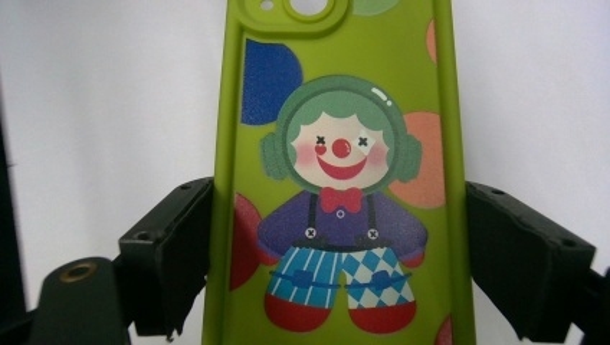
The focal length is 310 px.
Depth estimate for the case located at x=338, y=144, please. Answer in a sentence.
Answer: The depth of the case located at x=338, y=144 is 83 mm.
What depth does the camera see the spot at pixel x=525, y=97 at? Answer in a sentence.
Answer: In camera coordinates, the spot at pixel x=525, y=97 has a depth of 180 mm.
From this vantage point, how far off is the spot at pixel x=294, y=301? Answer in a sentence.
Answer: The range from the camera to the spot at pixel x=294, y=301 is 74 mm.
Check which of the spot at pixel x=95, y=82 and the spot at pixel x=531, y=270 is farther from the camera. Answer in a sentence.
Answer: Comparing how far the spot at pixel x=95, y=82 and the spot at pixel x=531, y=270 are from the camera, the farther is the spot at pixel x=95, y=82.
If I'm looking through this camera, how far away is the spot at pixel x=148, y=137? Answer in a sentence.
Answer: Seen from the camera, the spot at pixel x=148, y=137 lies at a depth of 179 mm.
